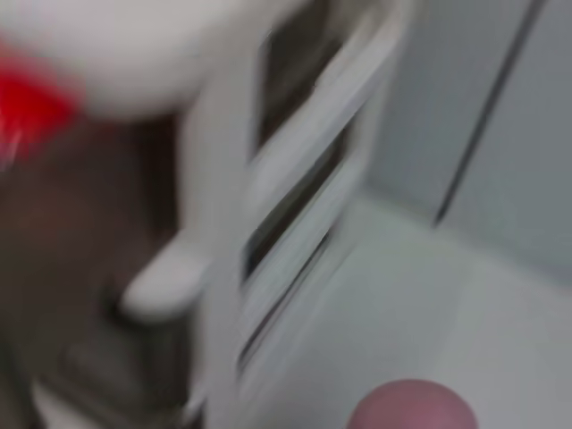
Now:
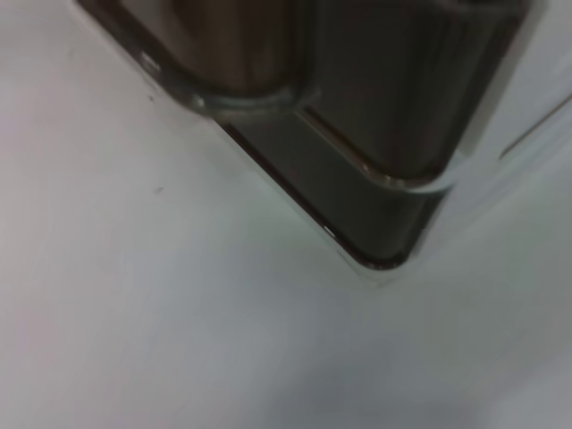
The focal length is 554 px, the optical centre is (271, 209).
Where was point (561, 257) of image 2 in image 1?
[337, 386]
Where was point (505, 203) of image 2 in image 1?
[287, 354]
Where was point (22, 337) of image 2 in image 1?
out of view
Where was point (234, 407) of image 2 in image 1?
out of view
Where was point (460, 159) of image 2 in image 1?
[208, 361]
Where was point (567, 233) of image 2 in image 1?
[336, 365]
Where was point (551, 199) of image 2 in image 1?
[320, 341]
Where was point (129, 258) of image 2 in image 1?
out of view
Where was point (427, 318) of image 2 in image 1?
out of view
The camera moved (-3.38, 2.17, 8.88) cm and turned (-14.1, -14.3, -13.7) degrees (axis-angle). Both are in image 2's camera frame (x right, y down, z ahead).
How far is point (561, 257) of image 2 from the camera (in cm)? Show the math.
In image 1: (337, 386)
Lens distortion: small
With the camera's turn undone = (337, 386) rotated by (14.1, 14.3, 13.7) degrees = (448, 277)
Disparity in x = 448 - 561 = -113 px
Pixels from centre = 448 - 271 = 177 px
Depth = (focal length · move right - pixels from centre · move ahead) / disparity = (554 · (-3.38) - 177 · 8.88) / (-113) = (-1872.52 - 1571.76) / (-113) = -3444.28 / (-113) = 30.5 cm
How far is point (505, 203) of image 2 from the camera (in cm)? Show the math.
In image 1: (287, 354)
Lens distortion: small
With the camera's turn undone = (287, 354) rotated by (14.1, 14.3, 13.7) degrees = (407, 234)
Disparity in x = 407 - 505 = -98 px
Pixels from centre = 407 - 271 = 136 px
Depth = (focal length · move right - pixels from centre · move ahead) / disparity = (554 · (-3.38) - 136 · 8.88) / (-98) = (-1872.52 - 1207.68) / (-98) = -3080.2 / (-98) = 31.4 cm
